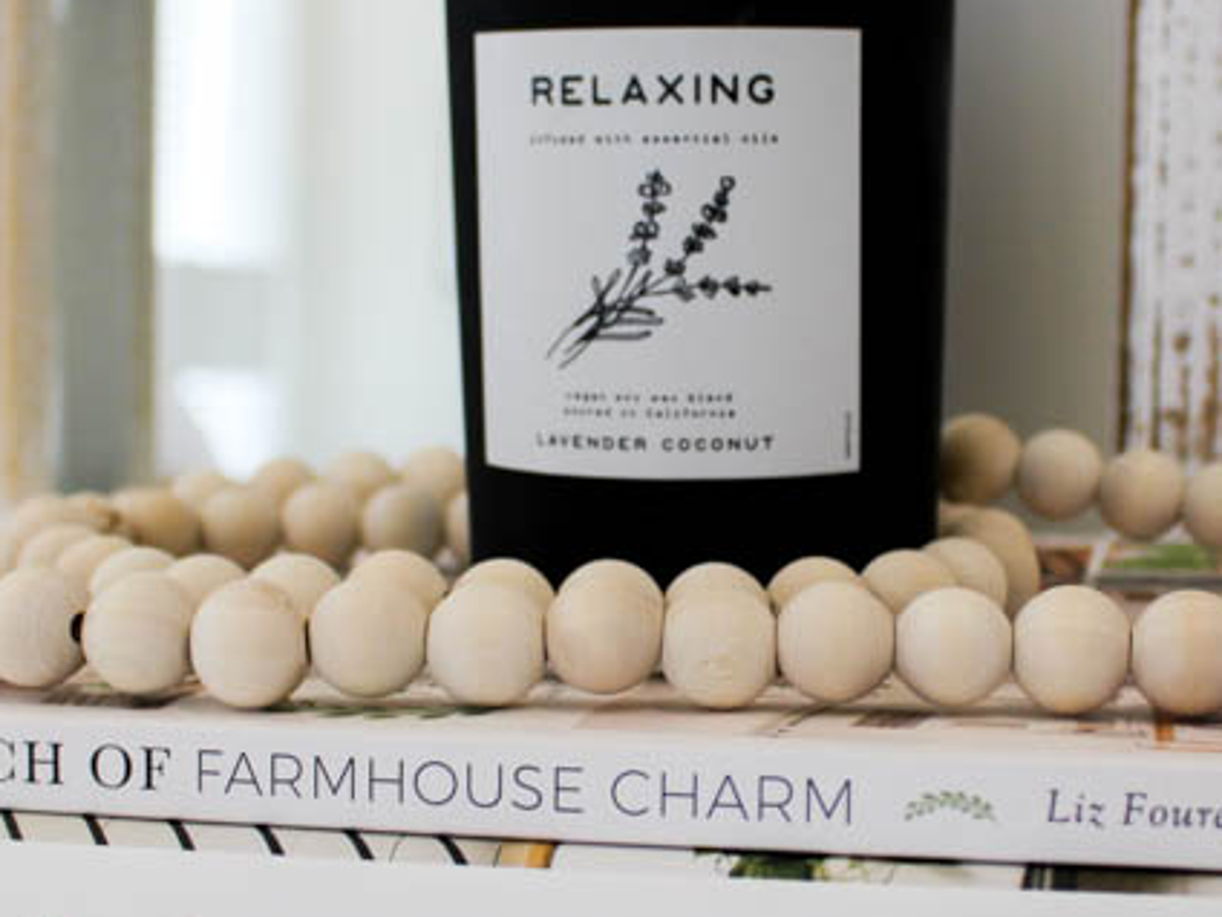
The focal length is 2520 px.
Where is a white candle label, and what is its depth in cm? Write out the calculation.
Pixel: (667, 252)
Endpoints: (661, 27), (678, 477)
Size in pixels = sqrt((678 - 661)^2 + (477 - 27)^2) = 450 px
Real size ≈ 6.4 cm
Distance = focal length * real size / size in pixels = 2520 * 6.4 / 450 = 35.8 cm
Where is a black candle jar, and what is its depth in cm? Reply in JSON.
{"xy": [701, 240], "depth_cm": 35.4}
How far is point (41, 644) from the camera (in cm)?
32.9
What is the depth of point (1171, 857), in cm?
29.5
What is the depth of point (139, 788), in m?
0.318
